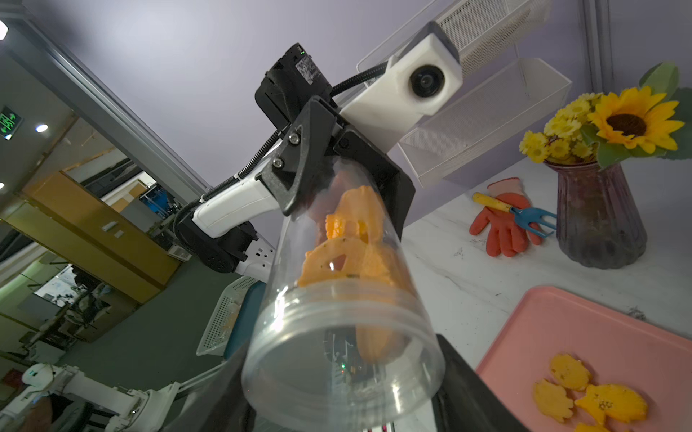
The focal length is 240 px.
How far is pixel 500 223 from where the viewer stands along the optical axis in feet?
1.784

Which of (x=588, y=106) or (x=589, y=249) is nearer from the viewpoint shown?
(x=588, y=106)

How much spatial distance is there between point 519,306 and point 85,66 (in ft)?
3.449

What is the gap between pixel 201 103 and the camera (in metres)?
0.622

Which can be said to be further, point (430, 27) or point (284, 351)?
point (430, 27)

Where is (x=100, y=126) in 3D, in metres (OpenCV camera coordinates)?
(-0.629, -0.203, 0.630)

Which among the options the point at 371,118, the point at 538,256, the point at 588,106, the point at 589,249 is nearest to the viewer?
the point at 371,118

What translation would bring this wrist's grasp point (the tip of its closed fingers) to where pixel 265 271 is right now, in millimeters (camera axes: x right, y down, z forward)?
(-153, 63, 387)

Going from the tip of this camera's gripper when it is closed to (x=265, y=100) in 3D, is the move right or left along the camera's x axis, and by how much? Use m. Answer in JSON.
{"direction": "left", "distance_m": 0.080}

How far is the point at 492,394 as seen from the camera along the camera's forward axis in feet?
0.213

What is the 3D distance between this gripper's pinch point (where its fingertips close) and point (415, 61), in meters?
0.151

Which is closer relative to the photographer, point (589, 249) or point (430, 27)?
point (430, 27)

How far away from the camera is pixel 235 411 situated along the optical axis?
0.073 m

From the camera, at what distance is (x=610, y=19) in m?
0.523

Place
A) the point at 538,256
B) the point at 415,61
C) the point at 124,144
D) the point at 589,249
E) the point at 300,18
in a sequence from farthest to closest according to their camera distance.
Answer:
1. the point at 124,144
2. the point at 300,18
3. the point at 538,256
4. the point at 589,249
5. the point at 415,61

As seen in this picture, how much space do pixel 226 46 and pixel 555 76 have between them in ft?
2.320

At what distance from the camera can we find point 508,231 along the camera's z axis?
1.712 feet

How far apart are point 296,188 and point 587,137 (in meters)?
0.357

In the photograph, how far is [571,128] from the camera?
11.34 inches

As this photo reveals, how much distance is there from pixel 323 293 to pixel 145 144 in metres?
0.800

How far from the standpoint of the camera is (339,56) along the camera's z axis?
56.8 centimetres

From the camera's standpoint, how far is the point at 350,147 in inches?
7.22

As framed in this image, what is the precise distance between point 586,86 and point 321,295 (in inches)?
34.67

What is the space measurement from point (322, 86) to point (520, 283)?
18.95 inches

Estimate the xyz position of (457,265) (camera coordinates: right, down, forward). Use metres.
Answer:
(0.268, 0.119, 0.562)

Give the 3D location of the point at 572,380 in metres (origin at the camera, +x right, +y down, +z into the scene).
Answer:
(0.309, 0.212, 0.324)

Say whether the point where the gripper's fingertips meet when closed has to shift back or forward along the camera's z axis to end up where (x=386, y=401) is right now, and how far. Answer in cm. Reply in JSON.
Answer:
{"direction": "back", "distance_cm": 1.7}
